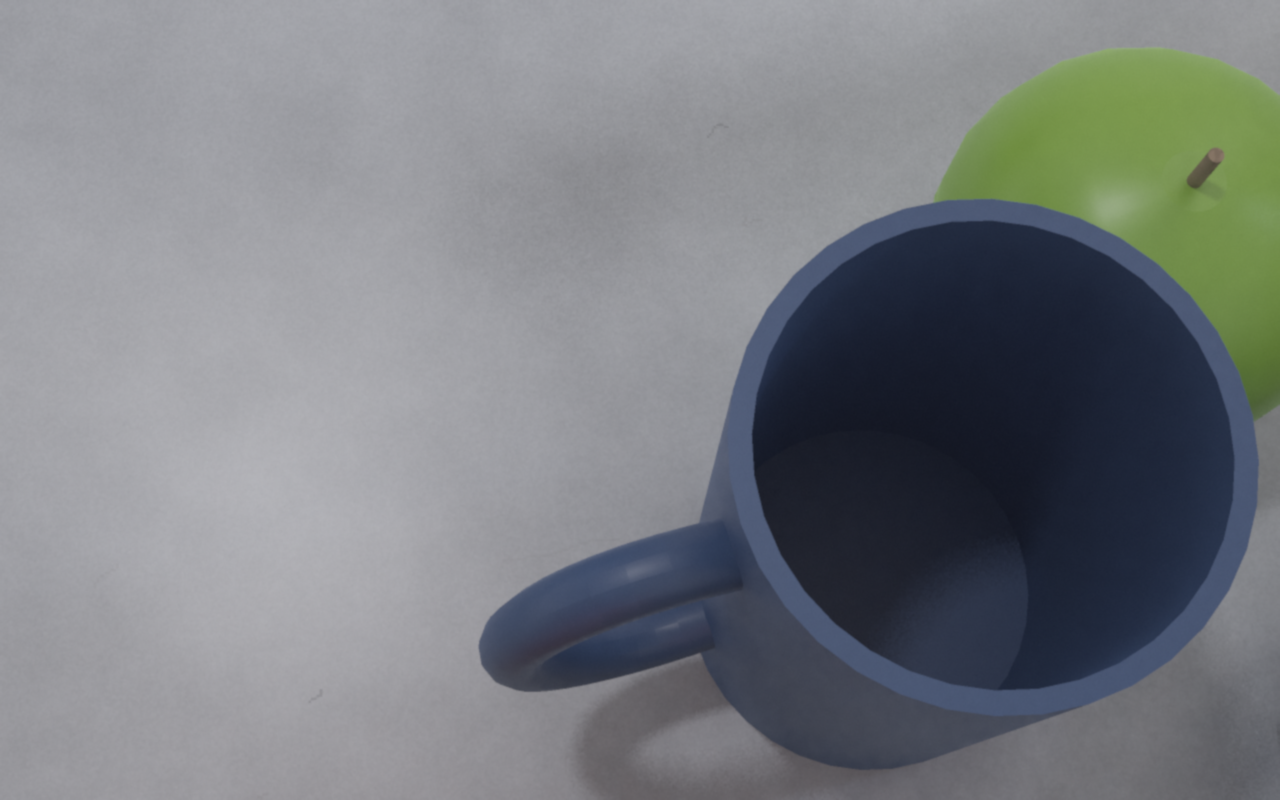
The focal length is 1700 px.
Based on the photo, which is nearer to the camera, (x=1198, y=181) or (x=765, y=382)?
(x=765, y=382)

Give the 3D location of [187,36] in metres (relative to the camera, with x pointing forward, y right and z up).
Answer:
(0.346, -0.092, 0.074)

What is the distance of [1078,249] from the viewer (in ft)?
0.721

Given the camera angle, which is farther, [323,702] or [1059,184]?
[323,702]

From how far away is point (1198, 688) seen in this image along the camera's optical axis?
314 mm

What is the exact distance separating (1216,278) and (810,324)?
7.5 centimetres

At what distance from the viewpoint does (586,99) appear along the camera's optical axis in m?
0.344

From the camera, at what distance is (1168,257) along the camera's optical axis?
0.877 feet

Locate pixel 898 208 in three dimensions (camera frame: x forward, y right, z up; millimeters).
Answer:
(338, 51, 38)

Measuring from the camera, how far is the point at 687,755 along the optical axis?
309 millimetres

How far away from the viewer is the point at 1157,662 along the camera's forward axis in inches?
8.00

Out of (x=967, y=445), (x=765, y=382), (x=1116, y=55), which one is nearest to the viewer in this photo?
(x=765, y=382)

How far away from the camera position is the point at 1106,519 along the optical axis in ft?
0.867

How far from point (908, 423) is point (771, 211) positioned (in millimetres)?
54

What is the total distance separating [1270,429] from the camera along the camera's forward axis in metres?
0.327

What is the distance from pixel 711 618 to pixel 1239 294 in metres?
0.098

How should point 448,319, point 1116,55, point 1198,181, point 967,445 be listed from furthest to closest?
point 448,319, point 967,445, point 1116,55, point 1198,181

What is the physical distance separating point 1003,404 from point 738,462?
0.287 feet

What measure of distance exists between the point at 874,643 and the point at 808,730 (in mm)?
43

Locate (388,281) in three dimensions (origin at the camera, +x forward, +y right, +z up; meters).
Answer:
(0.332, -0.049, 0.023)

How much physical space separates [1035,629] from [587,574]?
0.113m

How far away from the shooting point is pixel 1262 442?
12.86 inches
